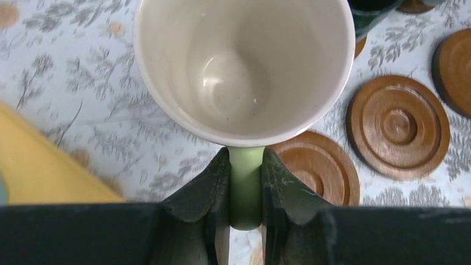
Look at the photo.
<question>how wide is the coaster at (x=398, y=122), more than 5 centimetres?
A. No B. Yes</question>
<answer>B</answer>
<question>What's the camera's distance to the white cup at (x=243, y=33)?
A. 31.0 centimetres B. 15.6 centimetres</question>
<answer>B</answer>
<question>How far is the white cup at (x=243, y=33) away from the coaster at (x=398, y=122)?
A. 5.0 centimetres B. 13.3 centimetres C. 8.2 centimetres D. 21.8 centimetres</question>
<answer>D</answer>
